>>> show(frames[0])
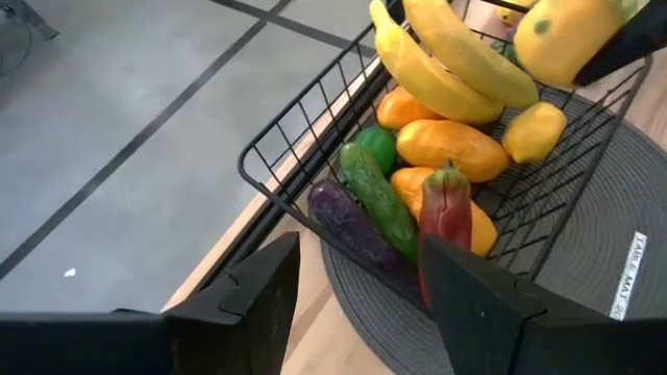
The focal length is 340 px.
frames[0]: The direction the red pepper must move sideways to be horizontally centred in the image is left.
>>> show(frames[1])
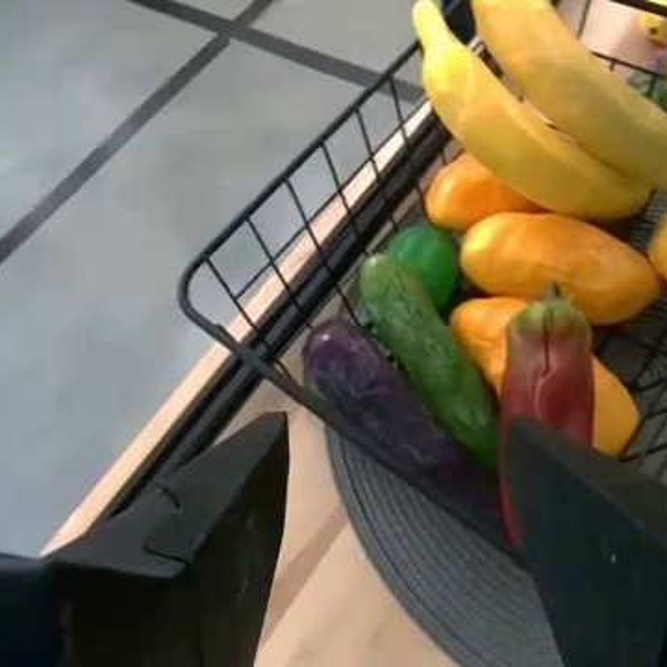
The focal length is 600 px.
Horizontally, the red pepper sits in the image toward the right.
